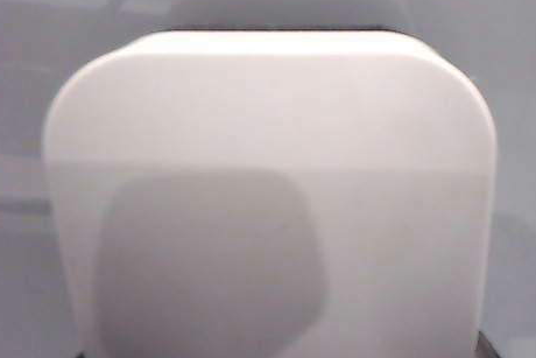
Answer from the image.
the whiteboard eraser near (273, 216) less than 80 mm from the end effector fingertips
Yes.
